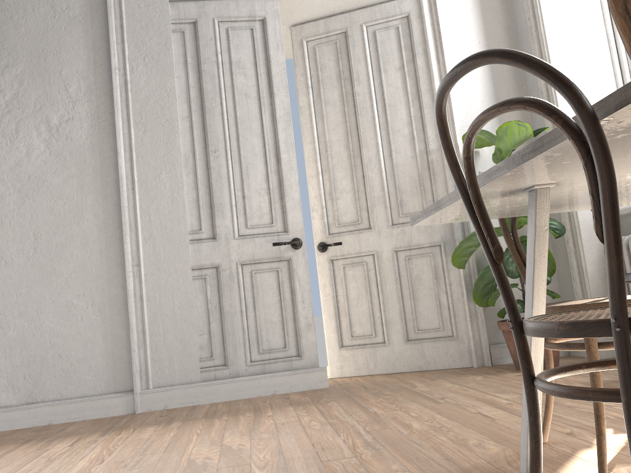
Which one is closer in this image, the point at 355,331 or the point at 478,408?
the point at 478,408

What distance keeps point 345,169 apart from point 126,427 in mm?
2357

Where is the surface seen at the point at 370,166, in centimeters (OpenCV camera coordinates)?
(41, -57, 414)

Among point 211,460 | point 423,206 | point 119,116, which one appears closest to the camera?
point 211,460

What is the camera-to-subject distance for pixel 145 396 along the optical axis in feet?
11.4

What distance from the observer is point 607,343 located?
149 cm

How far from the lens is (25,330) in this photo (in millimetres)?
3474

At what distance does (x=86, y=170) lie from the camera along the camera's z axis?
366cm

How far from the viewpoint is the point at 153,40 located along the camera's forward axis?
384cm

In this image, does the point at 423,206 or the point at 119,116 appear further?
the point at 423,206

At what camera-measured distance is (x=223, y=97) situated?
12.7 ft

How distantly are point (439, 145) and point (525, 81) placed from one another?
0.85 metres

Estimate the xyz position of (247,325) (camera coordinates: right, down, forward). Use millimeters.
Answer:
(-459, 569, 3684)

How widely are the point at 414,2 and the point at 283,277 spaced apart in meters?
2.32

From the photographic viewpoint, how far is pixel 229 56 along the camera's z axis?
3934 millimetres

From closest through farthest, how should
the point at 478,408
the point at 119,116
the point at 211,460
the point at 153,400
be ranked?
the point at 211,460 → the point at 478,408 → the point at 153,400 → the point at 119,116

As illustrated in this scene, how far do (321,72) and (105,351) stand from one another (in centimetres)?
262

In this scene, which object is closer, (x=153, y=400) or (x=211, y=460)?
(x=211, y=460)

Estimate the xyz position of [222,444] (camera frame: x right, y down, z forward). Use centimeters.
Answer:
(-39, 86, 231)

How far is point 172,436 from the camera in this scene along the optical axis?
8.49ft

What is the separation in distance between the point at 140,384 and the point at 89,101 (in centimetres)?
193

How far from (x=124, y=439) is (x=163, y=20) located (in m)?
2.81

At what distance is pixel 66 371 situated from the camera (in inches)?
137
